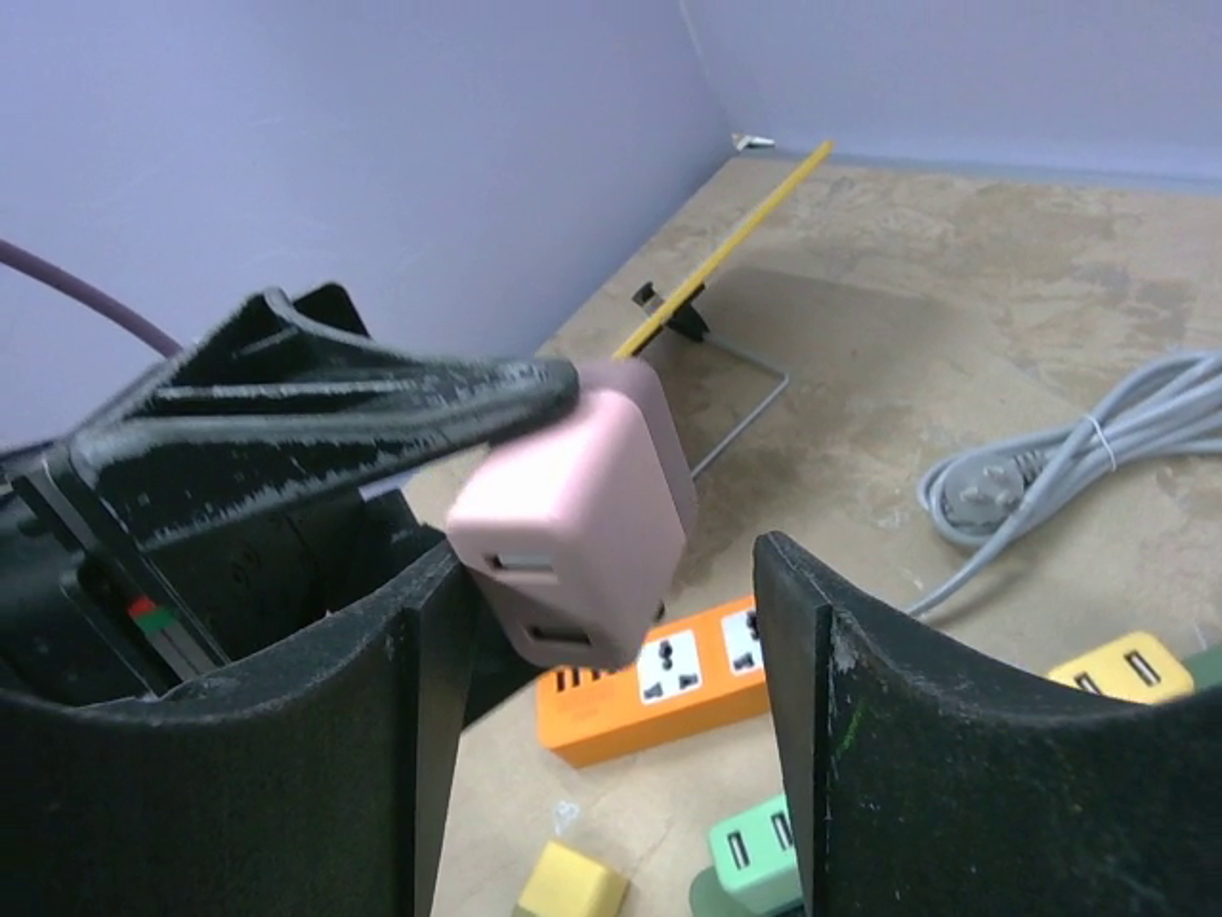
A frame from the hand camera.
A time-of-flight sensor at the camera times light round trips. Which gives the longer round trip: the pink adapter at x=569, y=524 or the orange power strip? the orange power strip
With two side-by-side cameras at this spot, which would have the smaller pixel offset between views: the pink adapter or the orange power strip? the orange power strip
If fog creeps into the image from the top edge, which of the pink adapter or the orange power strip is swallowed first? the pink adapter
